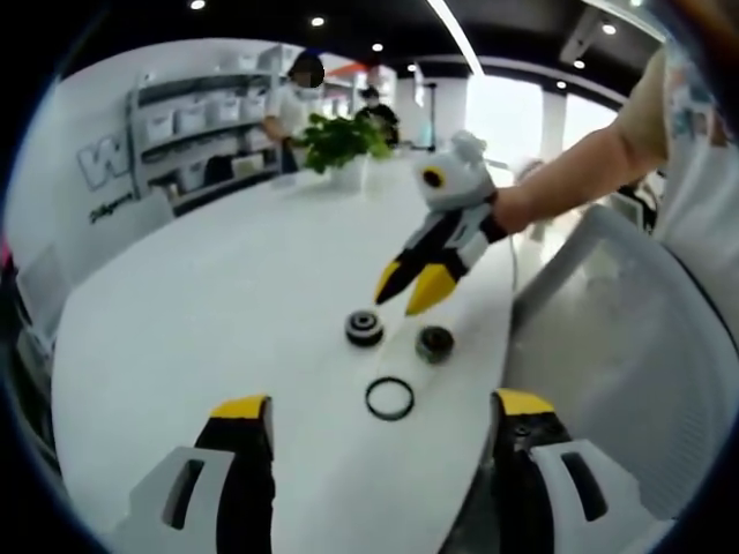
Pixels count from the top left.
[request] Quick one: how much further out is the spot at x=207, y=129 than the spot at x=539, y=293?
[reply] Around 108 centimetres.
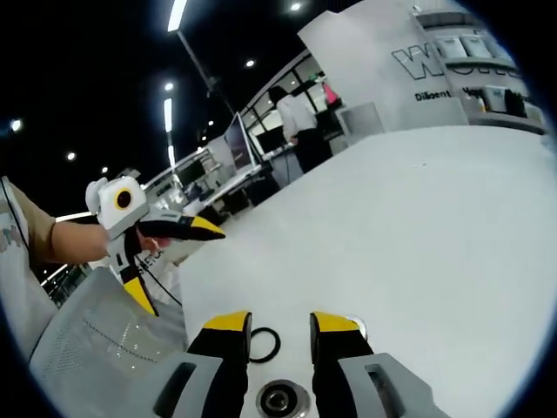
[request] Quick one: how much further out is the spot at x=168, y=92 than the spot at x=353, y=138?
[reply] Around 36 centimetres.
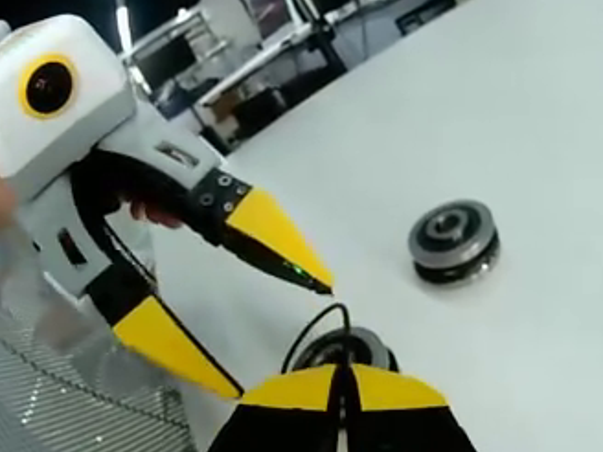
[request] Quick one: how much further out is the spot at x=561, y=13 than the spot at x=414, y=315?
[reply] Around 20 centimetres.
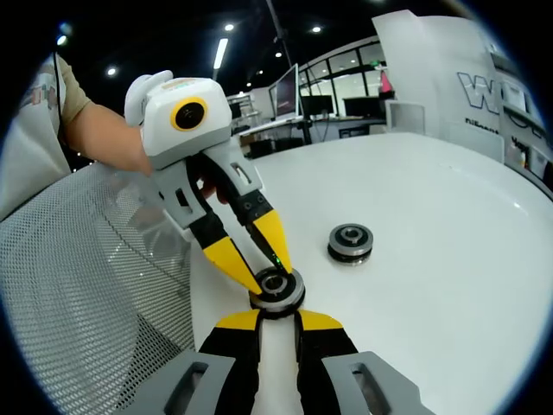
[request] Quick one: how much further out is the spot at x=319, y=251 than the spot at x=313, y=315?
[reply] Around 8 centimetres.
